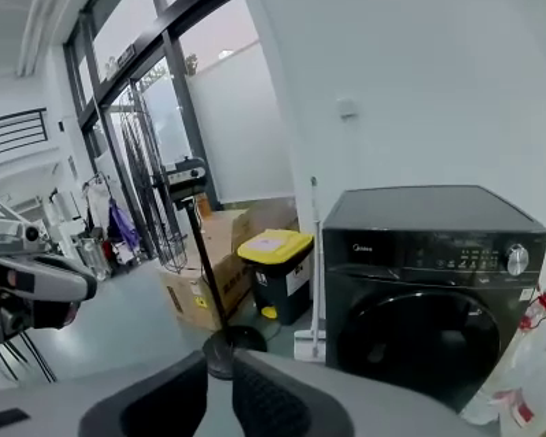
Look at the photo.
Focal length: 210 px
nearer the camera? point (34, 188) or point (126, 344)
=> point (126, 344)
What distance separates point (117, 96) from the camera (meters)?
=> approx. 2.24m
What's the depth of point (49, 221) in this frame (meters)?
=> approx. 3.32m
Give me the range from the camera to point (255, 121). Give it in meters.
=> approx. 1.66m
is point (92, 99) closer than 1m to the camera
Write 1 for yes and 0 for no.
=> 0
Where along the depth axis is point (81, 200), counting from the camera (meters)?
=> approx. 3.02m
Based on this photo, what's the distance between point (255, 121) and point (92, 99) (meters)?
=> approx. 2.84m
